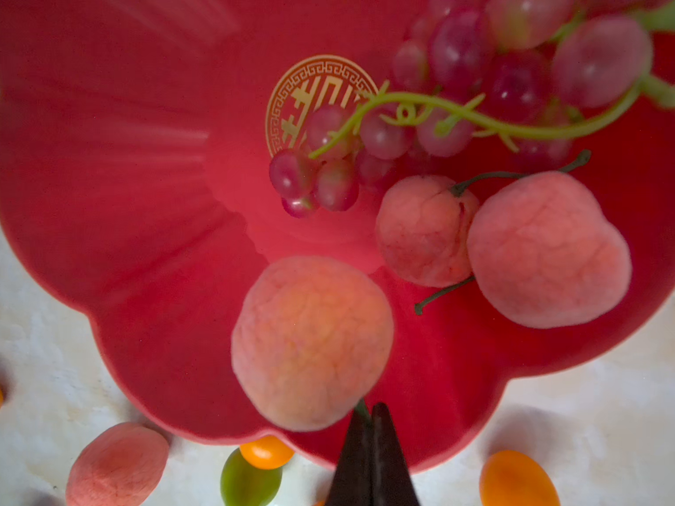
Poking the orange located at [519, 494] so it moves toward the image's vertical centre line: left or right side?
Answer: Right.
If the camera's view of one object were obstructed by the other after lining them up, which would be getting obstructed, the peach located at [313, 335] or the orange located at [519, 494]?
Answer: The orange.
If the orange located at [519, 494] were pushed directly away from the centre of the photo, which way would it move in the image, left or right?
Answer: Right.
If the photo were a map with north at the top, would the orange located at [519, 494] be south of the peach?
Answer: Yes.
A gripper starting at the camera moves straight at a fixed speed. Which of the green fruit located at [248, 483] or the peach takes more time to reach?
Answer: The green fruit.
